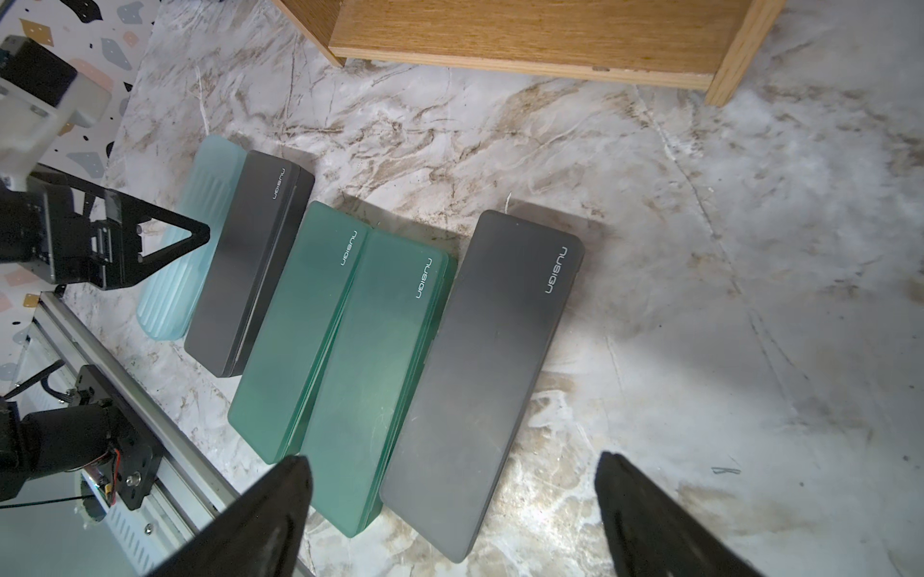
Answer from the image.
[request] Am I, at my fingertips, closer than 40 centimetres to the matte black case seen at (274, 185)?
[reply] Yes.
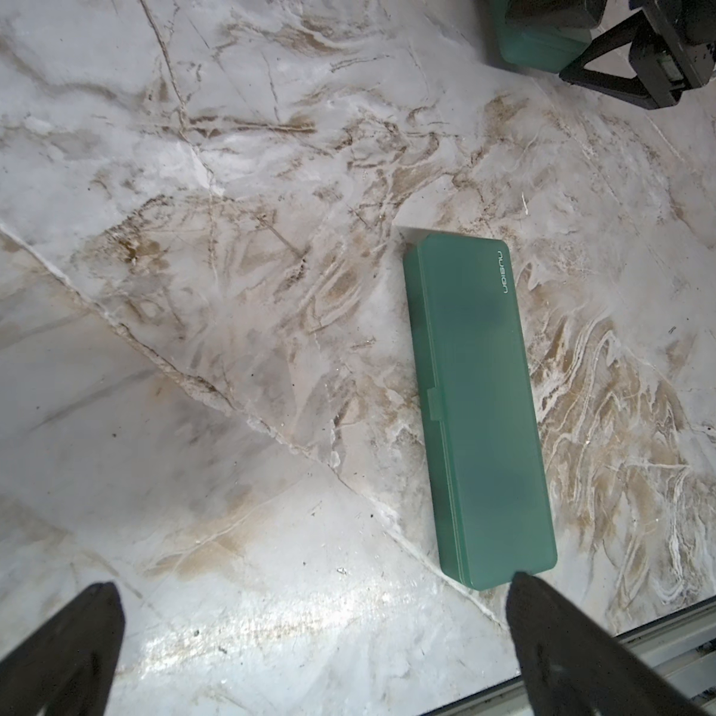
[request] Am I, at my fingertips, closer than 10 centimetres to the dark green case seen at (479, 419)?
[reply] No.
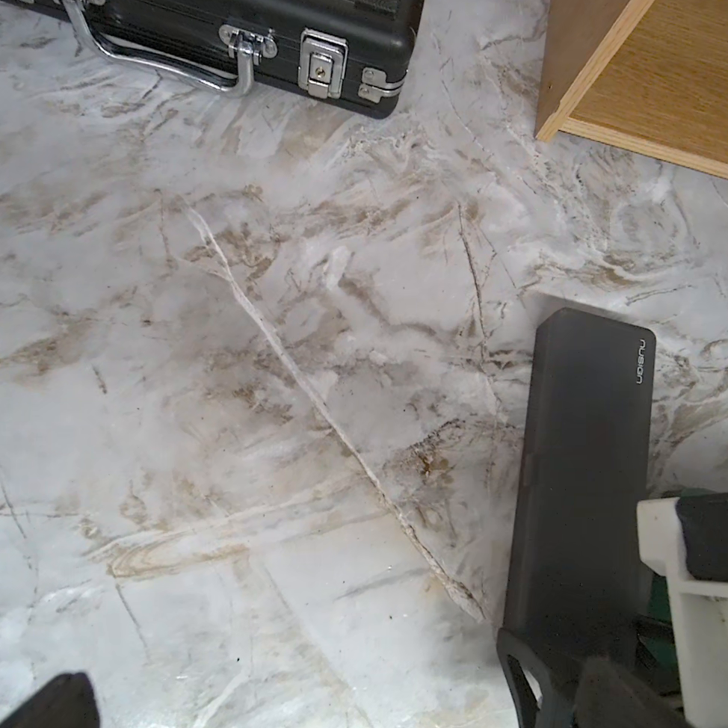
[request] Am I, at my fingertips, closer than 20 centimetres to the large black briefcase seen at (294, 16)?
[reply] No.
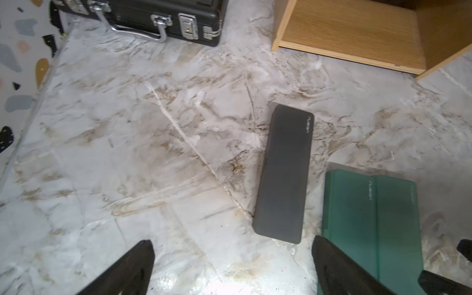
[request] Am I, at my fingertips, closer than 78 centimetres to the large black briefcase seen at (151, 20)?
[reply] Yes.
